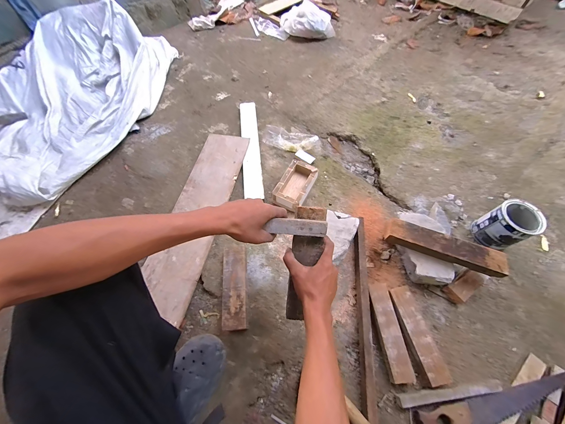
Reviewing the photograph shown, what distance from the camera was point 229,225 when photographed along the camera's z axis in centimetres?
37.6

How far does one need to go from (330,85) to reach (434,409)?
4.005 ft

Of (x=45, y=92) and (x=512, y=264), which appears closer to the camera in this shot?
(x=512, y=264)

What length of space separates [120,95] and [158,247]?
1.035 metres

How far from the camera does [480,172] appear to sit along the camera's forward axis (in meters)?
0.889

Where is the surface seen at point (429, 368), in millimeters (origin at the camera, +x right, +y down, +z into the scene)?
(346, 368, 558)

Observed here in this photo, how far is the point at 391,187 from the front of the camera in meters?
0.865

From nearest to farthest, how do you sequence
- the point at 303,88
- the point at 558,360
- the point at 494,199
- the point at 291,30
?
1. the point at 558,360
2. the point at 494,199
3. the point at 303,88
4. the point at 291,30

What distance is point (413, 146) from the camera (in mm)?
948

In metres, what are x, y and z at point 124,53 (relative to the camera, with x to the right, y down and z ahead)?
(-0.687, -0.691, 1.033)

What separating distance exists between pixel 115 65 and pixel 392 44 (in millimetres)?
1417

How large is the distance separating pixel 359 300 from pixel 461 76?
1263 mm

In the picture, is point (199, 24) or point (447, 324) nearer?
point (447, 324)

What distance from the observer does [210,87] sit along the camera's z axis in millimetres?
1135

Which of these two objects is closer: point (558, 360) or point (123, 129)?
point (558, 360)

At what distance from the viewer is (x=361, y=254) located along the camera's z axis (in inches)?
27.14

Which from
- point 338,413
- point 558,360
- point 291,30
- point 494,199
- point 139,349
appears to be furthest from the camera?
point 291,30

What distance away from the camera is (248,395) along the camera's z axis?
0.561 metres

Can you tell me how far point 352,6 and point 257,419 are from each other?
2191 mm

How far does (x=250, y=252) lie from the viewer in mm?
730

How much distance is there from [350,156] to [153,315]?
0.877m

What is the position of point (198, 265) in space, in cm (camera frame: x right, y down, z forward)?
(-24.6, 15.8, 69.3)

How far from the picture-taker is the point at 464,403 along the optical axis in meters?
0.533
